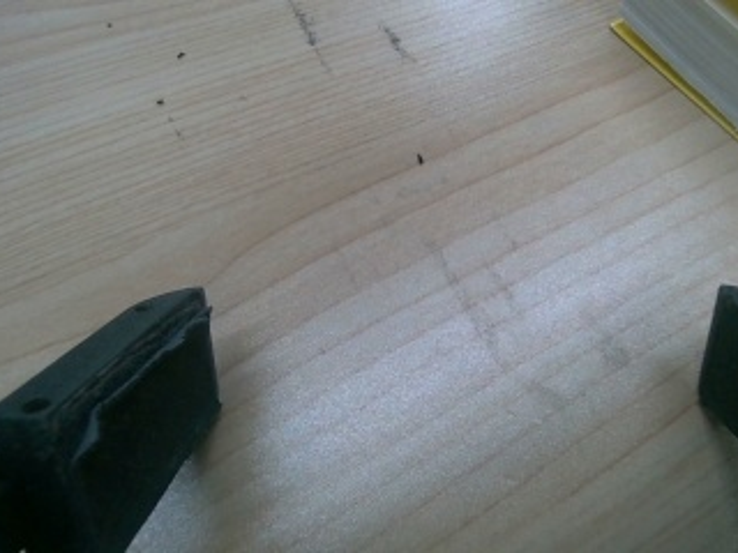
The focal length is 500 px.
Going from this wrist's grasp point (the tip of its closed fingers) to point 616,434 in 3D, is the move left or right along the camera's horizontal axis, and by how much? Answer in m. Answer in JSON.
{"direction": "right", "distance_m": 0.029}

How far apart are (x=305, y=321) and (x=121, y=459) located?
48mm

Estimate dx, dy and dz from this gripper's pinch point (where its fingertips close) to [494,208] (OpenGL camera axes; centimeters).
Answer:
(1.2, 2.3, -0.2)

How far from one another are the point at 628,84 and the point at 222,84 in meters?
0.110

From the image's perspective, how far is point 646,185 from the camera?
115mm

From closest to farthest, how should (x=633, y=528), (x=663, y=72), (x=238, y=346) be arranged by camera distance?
(x=633, y=528) → (x=238, y=346) → (x=663, y=72)

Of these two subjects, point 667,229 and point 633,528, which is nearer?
point 633,528

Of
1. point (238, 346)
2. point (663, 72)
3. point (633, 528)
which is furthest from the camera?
point (663, 72)

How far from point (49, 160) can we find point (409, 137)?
9.1 cm

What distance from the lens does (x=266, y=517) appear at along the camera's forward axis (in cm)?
9.1

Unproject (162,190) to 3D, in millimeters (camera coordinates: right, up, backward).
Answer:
(-50, 21, -124)

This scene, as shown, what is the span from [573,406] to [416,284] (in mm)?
40

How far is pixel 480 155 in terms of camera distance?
0.122 m

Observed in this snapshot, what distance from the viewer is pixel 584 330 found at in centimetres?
10.1

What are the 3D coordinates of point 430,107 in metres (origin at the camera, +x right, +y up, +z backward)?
(0.016, 0.044, -0.130)

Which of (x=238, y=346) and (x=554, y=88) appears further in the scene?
(x=554, y=88)

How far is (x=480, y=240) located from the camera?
0.112 meters

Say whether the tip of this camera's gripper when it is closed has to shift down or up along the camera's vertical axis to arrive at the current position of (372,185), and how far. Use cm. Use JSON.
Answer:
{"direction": "up", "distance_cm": 2.9}

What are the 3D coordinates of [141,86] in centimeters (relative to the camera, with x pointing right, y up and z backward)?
(-6.2, 5.2, -14.0)

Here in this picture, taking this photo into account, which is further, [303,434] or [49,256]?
[49,256]

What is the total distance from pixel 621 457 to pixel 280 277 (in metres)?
0.077

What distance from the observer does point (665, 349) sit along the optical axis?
0.098m

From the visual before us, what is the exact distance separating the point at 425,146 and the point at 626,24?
2.83 inches

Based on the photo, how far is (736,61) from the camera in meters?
0.110

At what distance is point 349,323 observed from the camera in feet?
0.346

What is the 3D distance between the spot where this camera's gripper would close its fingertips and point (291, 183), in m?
0.048

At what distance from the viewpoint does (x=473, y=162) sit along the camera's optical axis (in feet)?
0.398
